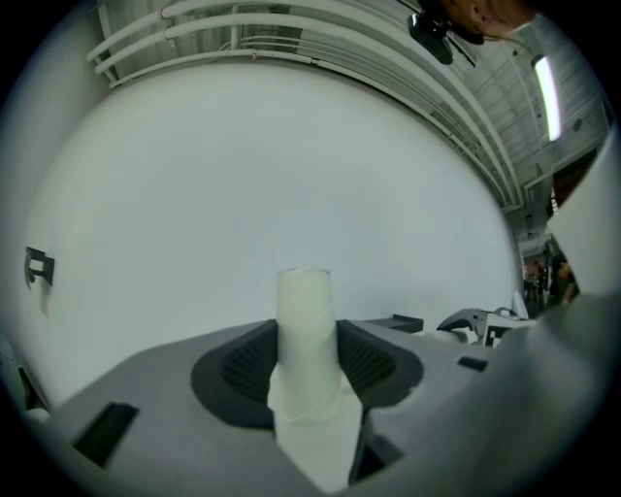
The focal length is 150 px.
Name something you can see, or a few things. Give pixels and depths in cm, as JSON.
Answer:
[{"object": "spent roll", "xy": [306, 325], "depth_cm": 9.8}]

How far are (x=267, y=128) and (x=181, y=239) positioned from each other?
370 millimetres

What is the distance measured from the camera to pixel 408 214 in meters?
0.39

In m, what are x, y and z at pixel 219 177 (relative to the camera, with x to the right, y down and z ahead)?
(-0.204, -0.160, 0.281)

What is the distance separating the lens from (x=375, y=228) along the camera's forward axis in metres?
0.34

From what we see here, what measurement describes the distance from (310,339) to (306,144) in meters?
0.44

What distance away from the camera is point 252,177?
299mm

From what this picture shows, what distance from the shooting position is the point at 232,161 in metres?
0.30

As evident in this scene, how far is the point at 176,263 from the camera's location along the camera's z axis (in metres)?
0.22

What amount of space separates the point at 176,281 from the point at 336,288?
0.31 meters

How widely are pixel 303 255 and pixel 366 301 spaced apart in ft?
0.55

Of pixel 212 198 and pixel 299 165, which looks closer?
pixel 212 198

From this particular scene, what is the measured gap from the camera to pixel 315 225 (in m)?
0.30

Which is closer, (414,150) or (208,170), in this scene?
(208,170)

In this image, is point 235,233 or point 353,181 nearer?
point 235,233

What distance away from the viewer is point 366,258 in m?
0.31

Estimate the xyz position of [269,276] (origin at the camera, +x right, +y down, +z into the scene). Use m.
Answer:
(-0.075, 0.051, 0.259)

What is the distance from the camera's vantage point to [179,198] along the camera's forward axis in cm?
24.7
